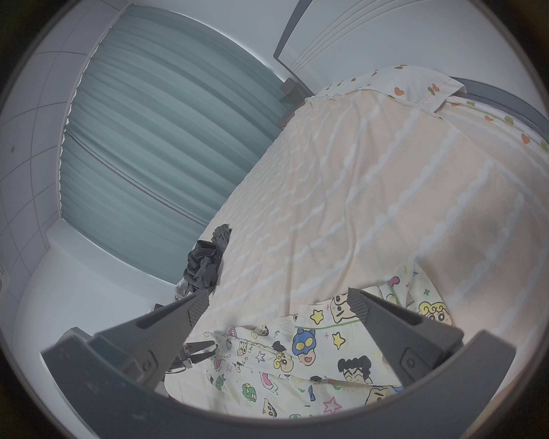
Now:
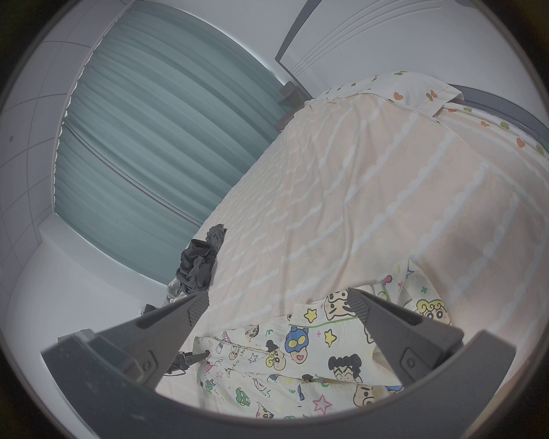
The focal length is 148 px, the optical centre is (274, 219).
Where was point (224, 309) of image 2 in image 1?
[231, 309]
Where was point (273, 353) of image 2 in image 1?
[280, 355]
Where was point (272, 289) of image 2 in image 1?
[277, 290]
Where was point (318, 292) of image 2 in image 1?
[321, 292]
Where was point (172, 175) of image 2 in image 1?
[177, 177]
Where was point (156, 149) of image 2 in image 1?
[159, 152]
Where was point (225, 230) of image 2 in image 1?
[230, 230]
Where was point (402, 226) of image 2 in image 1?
[404, 227]
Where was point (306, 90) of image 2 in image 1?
[306, 86]
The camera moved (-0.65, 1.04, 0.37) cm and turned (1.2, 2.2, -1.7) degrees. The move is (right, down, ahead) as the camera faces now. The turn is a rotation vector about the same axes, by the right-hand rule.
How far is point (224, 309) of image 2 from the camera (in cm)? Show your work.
Same point in image 1: (231, 309)
Lens distortion: too large to triangulate
Estimated depth ~ 40.7 cm
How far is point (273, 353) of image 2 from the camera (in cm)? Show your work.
Same point in image 1: (280, 355)
Lens distortion: too large to triangulate
Estimated depth ~ 18.4 cm
